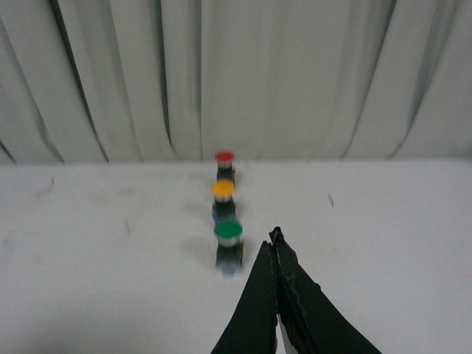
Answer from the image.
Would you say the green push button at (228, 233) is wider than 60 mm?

no

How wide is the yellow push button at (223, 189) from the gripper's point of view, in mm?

35 mm

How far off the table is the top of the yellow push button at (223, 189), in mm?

75 mm

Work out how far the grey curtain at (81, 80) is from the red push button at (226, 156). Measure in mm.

319 mm

